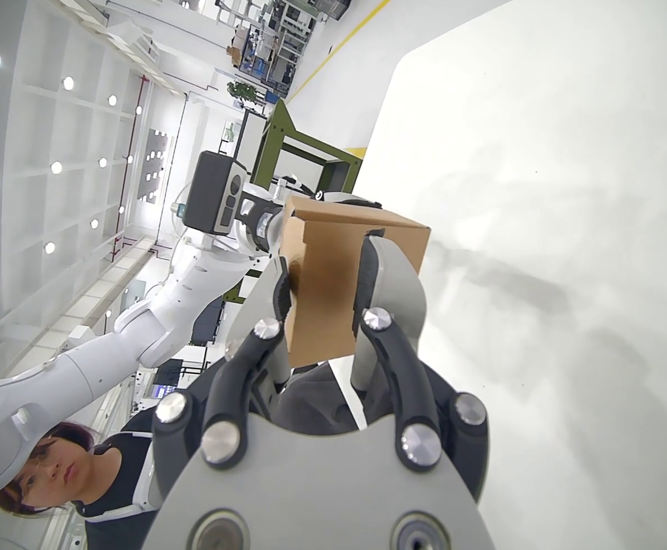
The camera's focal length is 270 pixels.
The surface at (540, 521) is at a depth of 181 mm.
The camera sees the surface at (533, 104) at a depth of 232 mm.
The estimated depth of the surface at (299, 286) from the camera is 129 mm.
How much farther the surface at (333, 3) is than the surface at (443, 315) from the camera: 2433 mm.
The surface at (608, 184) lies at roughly 174 mm from the camera.
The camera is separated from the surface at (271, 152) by 817 mm.
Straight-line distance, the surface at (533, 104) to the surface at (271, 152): 741 mm.
